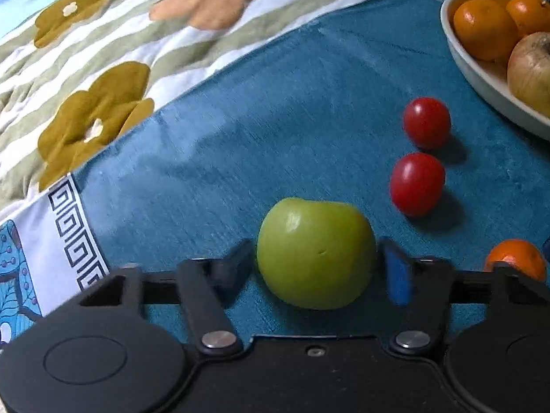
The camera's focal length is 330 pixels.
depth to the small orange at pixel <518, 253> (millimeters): 140
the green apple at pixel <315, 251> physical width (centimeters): 4.8
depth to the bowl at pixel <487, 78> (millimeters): 198
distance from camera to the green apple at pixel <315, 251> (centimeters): 11.7
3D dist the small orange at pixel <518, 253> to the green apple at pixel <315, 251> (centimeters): 10.6
